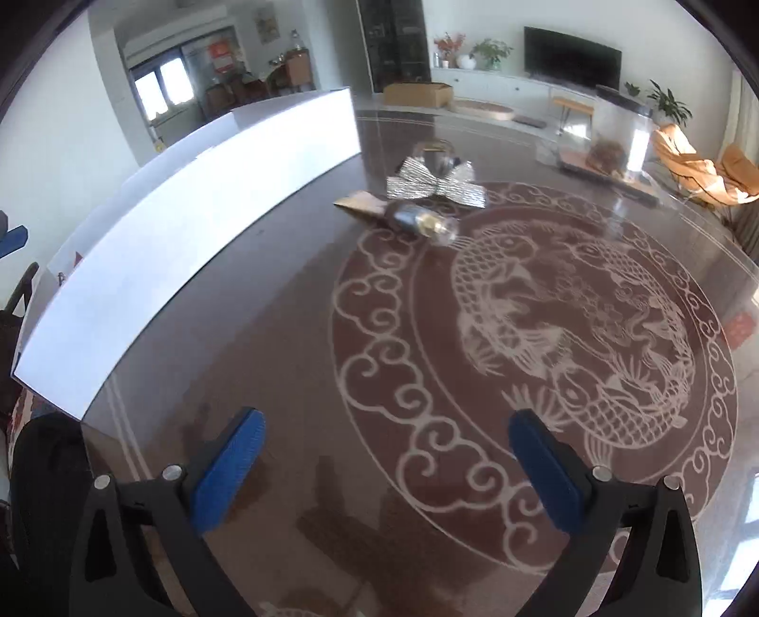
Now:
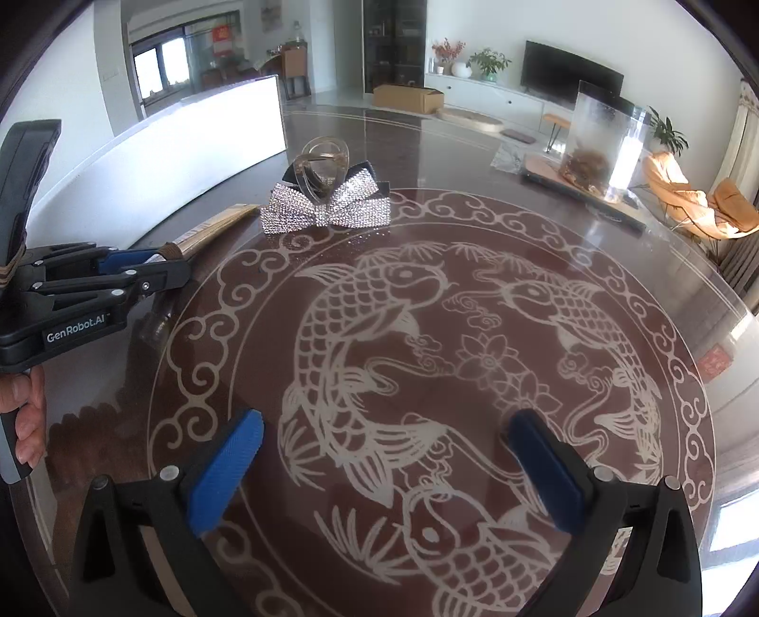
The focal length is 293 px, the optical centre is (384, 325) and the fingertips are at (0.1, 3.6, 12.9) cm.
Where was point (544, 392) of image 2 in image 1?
[611, 309]
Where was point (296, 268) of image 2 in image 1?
[430, 240]
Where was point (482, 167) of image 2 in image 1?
[529, 161]
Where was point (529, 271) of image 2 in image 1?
[583, 237]
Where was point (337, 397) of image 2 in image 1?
[494, 317]
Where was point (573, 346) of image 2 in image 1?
[621, 283]
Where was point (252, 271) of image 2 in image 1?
[393, 244]
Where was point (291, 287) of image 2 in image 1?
[434, 252]
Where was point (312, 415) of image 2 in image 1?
[482, 330]
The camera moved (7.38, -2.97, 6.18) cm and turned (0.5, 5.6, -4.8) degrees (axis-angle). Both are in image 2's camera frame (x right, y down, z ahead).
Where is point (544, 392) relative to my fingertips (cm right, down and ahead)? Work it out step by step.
Same point in image 1: (611, 309)
Lens distortion: too large to triangulate
Depth ~ 12.3 cm
Right of the camera ~ 7.7 cm
Down from the camera ~ 3.2 cm
Offset = (right, down, depth) - fingertips = (7.7, 3.2, 12.3) - (0.1, 3.6, 12.9) = (7.6, -0.4, -0.6) cm
Would the fingertips close on that exact spot? no
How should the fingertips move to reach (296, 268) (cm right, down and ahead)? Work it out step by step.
Same point in image 1: (430, 240)
Lens distortion: small
With the camera's turn undone = (430, 240) rotated by (-0.5, -5.6, 4.8) degrees = (408, 247)
Shift in x = 408 - 296 = 112 px
Pixels from centre = 408 - 384 = 24 px
Depth = (focal length * move right - pixels from centre * move ahead) / shift = (293 * 7.38 - 24 * 6.18) / 112 = (2162.34 - 148.32) / 112 = 2014.02 / 112 = 18.0 cm
Right of the camera ~ -5.7 cm
Down from the camera ~ -3.7 cm
Offset = (right, down, depth) - fingertips = (-5.7, -3.7, 18.0) - (0.1, 3.6, 12.9) = (-5.8, -7.3, 5.1) cm
Would the fingertips close on that exact spot? no
